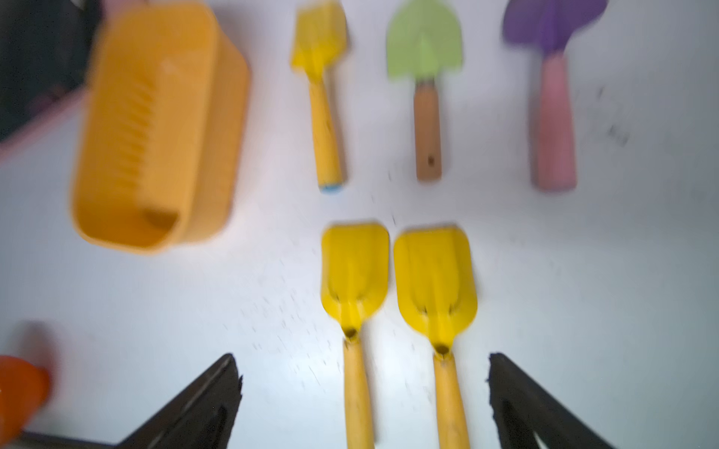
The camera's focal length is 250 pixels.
Let me know the depth of pixel column 204, row 307. I need it in centimetres. Number only. Answer: 29.7
Report the depth value at pixel column 136, row 180. I need it in centimetres. Number only. Answer: 31.9
Tell me how far into the scene pixel column 547, row 408 sits, measured from the camera. I need it in centimetres. Number only. Answer: 6.7
Estimate how far from the lens pixel column 498, row 269 is. I need it in centimetres. Number only. Answer: 23.0
Tell me the distance from the viewpoint to pixel column 405, row 424. I need it in centimetres. Number only. Answer: 23.4
I want to know how far pixel column 476, row 325 is from the camera. I need it in centimetres. Number only. Answer: 23.0
How far into the scene is pixel column 650, row 144, counting from the camera (centimetres)? Number only. Answer: 21.4
distance from pixel column 498, row 269 to pixel column 476, row 325 (centimetres)? Number only. Answer: 5.2
